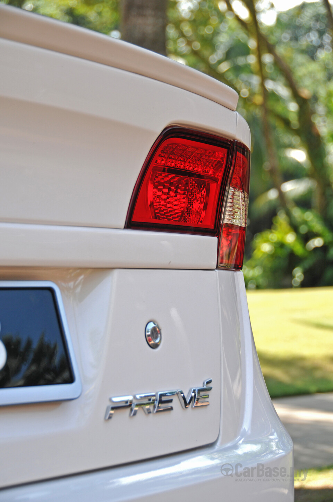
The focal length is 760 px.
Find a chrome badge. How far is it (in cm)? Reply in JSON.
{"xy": [160, 400], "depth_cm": 121.6}
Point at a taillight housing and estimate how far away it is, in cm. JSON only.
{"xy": [195, 190], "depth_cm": 132.1}
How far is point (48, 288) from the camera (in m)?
1.152
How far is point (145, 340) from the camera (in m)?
1.216
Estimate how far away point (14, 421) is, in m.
1.078
